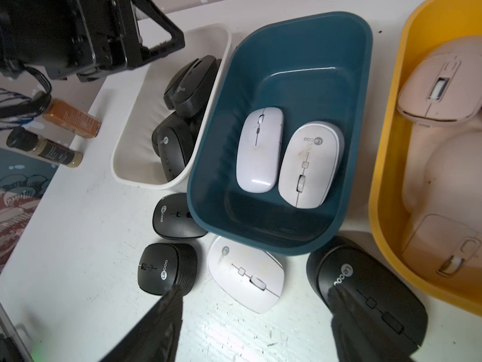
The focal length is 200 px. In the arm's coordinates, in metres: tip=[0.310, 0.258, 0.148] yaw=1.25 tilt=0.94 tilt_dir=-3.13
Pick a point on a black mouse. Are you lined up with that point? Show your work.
Black mouse: pixel (366, 294)
Spot straight below the gripper: (307, 283)
Gap right in the picture ≈ 0.049 m
Gap up in the picture ≈ -0.006 m
Picture right, in the arm's axes = (cos(yaw), sin(yaw)) = (cos(1.25), sin(1.25)) = (0.315, 0.949)
Picture up, in the arm's axes = (-sin(yaw), cos(yaw)) = (-0.949, 0.315)
Move = gap right · picture right + gap up · picture up = 0.049 · (0.315, 0.949) + (-0.006) · (-0.949, 0.315) = (0.021, 0.045) m
Target = tip + move = (0.310, 0.258) + (0.021, 0.045) = (0.331, 0.303) m
Length of the move = √(0.021² + 0.045²) = 0.050 m
Lined up (within 0.02 m)? 0.050 ≥ 0.02, so no
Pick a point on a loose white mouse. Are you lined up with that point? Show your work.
Loose white mouse: pixel (244, 272)
Spot straight below the gripper: (307, 283)
Gap right in the picture ≈ -0.061 m
Gap up in the picture ≈ 0.008 m
Picture right, in the arm's axes = (cos(yaw), sin(yaw)) = (cos(1.25), sin(1.25)) = (0.315, 0.949)
Picture up, in the arm's axes = (-sin(yaw), cos(yaw)) = (-0.949, 0.315)
Move = gap right · picture right + gap up · picture up = -0.061 · (0.315, 0.949) + 0.008 · (-0.949, 0.315) = (-0.027, -0.055) m
Target = tip + move = (0.310, 0.258) + (-0.027, -0.055) = (0.283, 0.203) m
Length of the move = √((-0.027)² + (-0.055)²) = 0.061 m
Lined up (within 0.02 m)? 0.061 ≥ 0.02, so no
